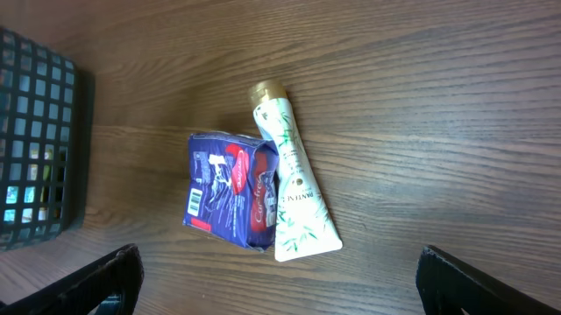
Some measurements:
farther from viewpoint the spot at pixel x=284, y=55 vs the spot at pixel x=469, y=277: the spot at pixel x=284, y=55
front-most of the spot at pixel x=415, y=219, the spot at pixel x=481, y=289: the spot at pixel x=481, y=289
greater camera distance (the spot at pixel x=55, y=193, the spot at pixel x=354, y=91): the spot at pixel x=55, y=193
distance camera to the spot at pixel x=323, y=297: 0.331 m
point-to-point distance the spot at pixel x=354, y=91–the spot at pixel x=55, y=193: 0.532 m
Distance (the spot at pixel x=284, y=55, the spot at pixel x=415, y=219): 0.261 m
